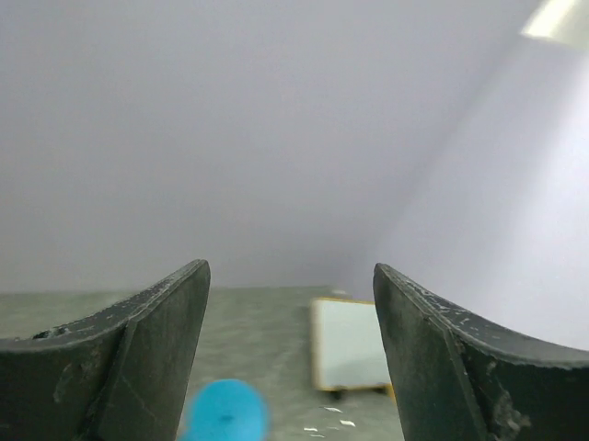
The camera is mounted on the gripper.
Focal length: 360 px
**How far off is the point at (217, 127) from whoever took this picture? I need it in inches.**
26.2 in.

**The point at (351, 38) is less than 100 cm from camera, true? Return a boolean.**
True

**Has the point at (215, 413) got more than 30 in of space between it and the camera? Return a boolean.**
False

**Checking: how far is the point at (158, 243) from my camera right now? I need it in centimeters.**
78.8 cm.

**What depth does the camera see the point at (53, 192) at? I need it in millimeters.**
616 mm.

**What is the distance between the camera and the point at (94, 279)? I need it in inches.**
30.5 in.

